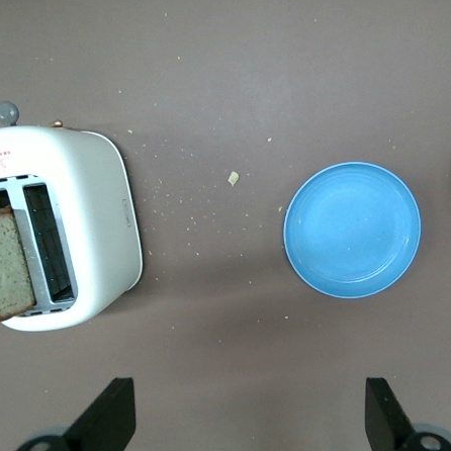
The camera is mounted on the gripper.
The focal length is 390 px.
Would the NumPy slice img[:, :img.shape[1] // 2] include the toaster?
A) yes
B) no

A

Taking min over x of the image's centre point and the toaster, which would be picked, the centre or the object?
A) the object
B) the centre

A

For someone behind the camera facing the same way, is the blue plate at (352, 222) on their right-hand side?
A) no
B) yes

B

